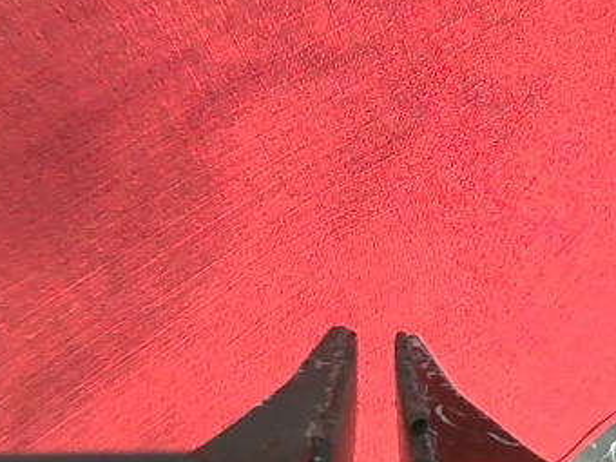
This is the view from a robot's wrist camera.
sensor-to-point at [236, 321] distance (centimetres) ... 22
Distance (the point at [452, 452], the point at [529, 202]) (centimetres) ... 19
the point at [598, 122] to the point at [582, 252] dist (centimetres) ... 5
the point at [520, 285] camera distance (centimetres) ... 27
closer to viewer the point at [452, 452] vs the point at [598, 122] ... point at [452, 452]
